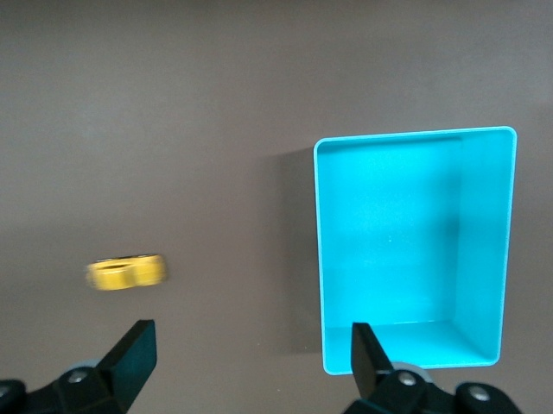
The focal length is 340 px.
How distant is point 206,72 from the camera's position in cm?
47.6

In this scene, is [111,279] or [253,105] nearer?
[253,105]

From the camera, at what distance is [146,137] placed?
1.622 ft

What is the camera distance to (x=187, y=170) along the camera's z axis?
1.650ft

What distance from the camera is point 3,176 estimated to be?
50.7 centimetres

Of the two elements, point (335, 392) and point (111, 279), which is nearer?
point (111, 279)

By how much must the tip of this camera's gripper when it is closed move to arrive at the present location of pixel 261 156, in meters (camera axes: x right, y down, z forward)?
(-0.015, -0.137, 0.334)

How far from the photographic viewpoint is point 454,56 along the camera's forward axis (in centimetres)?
46.8

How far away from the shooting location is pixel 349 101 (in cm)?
48.1

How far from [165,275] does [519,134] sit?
22.84 inches

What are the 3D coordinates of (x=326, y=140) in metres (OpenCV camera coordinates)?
(0.059, -0.085, 0.416)

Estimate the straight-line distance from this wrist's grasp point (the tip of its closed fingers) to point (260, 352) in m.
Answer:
0.433

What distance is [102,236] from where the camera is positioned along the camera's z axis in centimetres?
52.4

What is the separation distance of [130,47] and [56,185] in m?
0.237

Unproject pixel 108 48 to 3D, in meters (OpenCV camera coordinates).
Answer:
(-0.242, -0.228, 0.472)

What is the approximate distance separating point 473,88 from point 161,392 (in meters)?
0.696

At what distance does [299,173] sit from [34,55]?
416 mm

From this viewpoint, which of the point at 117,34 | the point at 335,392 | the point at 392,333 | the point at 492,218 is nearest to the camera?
the point at 492,218

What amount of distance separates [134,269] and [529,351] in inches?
25.97

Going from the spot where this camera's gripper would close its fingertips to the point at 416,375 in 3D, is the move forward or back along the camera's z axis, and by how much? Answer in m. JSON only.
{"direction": "back", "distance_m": 0.059}

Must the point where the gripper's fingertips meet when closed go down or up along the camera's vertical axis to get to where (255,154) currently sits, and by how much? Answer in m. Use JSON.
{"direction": "up", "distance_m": 0.139}

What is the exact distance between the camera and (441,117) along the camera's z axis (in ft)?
1.588

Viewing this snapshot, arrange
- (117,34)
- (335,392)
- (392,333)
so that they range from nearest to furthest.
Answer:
1. (117,34)
2. (392,333)
3. (335,392)

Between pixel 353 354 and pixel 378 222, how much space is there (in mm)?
392

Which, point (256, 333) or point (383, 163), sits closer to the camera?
point (383, 163)

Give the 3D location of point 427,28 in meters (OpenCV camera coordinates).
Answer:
(0.207, -0.252, 0.462)

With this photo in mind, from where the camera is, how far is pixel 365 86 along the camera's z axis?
478 mm
